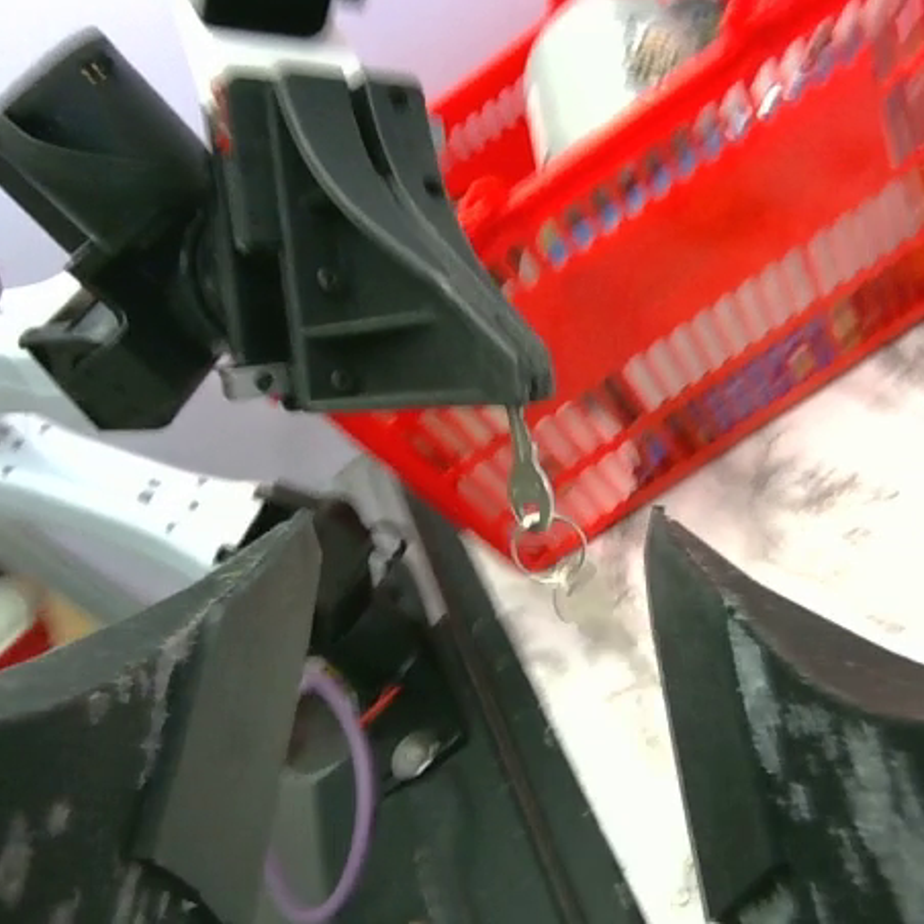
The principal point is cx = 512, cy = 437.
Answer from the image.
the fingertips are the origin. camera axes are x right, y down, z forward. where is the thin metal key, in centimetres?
(1.0, -0.7, 5.9)
